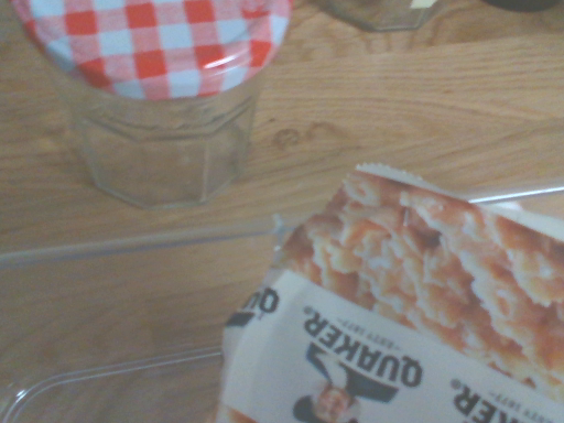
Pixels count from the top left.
Tell me how far into the scene pixel [24, 117] sits, measured from the camera. Give it in cm. Answer: 33.7 centimeters
So is pixel [230, 272] further from the camera than 14 centimeters, would you say? Answer: Yes
Determine whether pixel [167, 349] is located at a distance greater than 60 centimeters from the camera. Answer: No
How much further from the lens than pixel [220, 289] is pixel [529, 39] in cm? Answer: 7.9 centimeters
Estimate the distance between the camera and pixel [11, 337]. Give it in cm. Answer: 29.4 centimeters
Depth estimate for pixel [152, 312], please. Give it in cm. Answer: 30.6 centimeters
Taking depth into account, what's the distance between pixel [152, 312] and pixel [24, 117] in cm? Answer: 12.0 centimeters
